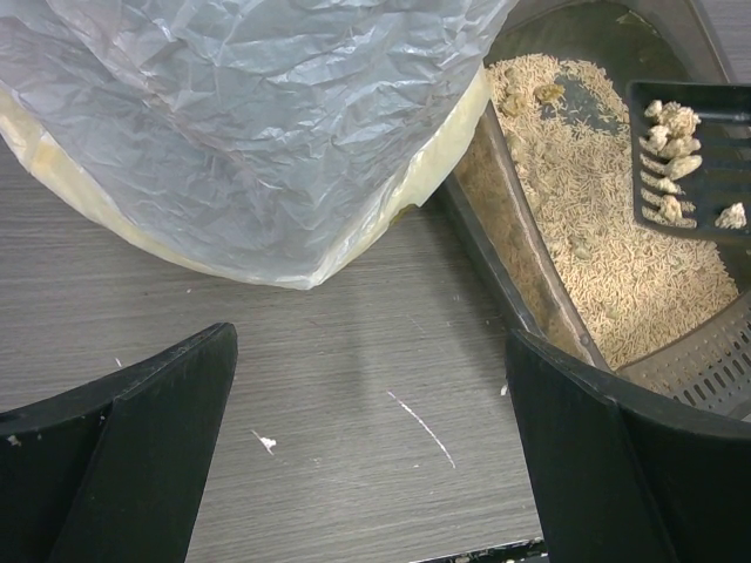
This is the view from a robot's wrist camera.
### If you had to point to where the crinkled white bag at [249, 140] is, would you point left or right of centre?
left

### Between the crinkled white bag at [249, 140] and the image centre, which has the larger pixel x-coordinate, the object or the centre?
the centre

